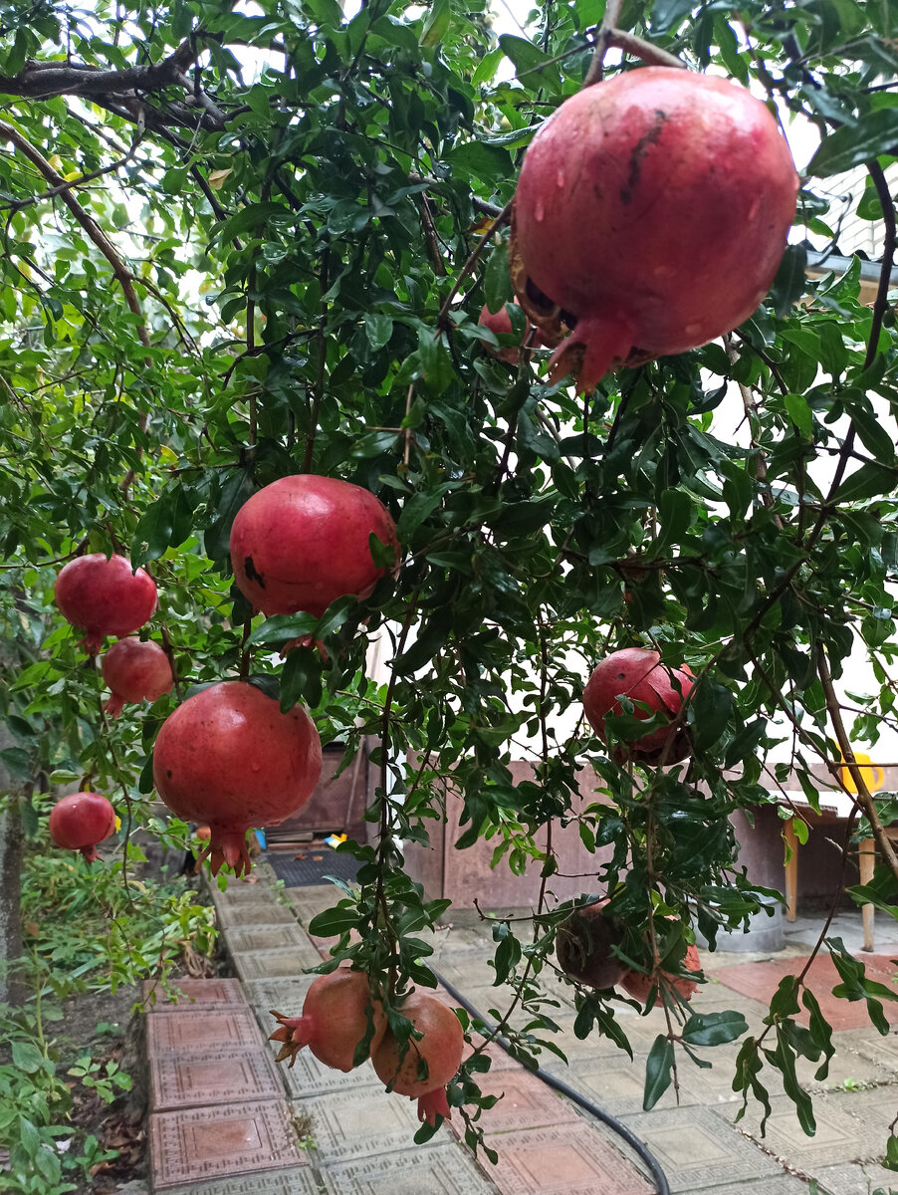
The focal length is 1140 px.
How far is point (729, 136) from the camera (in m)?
0.37
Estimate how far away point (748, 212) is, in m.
0.37
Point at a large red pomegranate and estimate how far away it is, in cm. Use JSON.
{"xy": [650, 217], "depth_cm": 36.7}
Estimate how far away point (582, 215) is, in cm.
37.2
